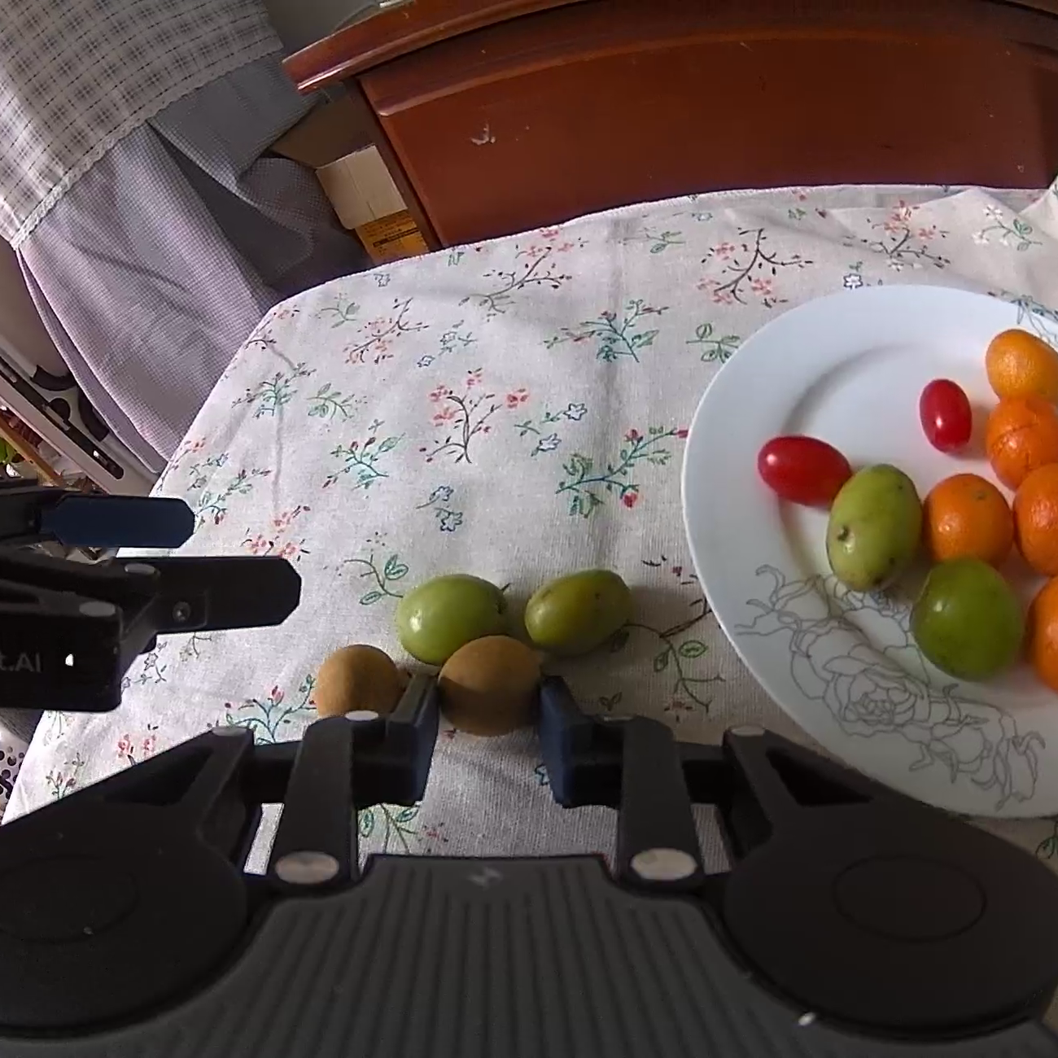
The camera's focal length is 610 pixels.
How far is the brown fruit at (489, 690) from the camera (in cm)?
15.2
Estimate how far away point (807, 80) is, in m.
0.205
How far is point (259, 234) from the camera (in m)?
0.486
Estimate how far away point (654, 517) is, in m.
0.197
